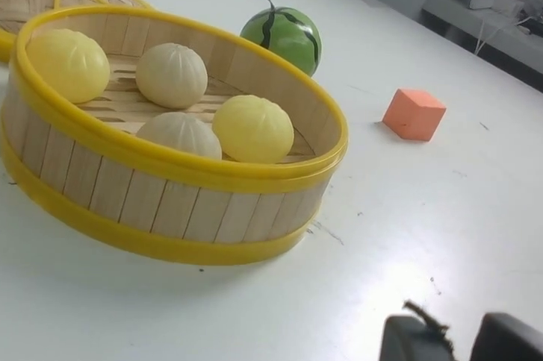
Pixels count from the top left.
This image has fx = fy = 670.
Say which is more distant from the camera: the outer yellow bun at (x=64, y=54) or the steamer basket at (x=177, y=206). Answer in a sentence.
Depth comparison of the outer yellow bun at (x=64, y=54) and the steamer basket at (x=177, y=206): the farther is the outer yellow bun.

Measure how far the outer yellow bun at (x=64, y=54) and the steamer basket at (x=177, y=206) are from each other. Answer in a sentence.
The distance of the outer yellow bun at (x=64, y=54) from the steamer basket at (x=177, y=206) is about 0.133 m.

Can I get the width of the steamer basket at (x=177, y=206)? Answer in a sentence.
For the steamer basket at (x=177, y=206), the width is 0.196 m.

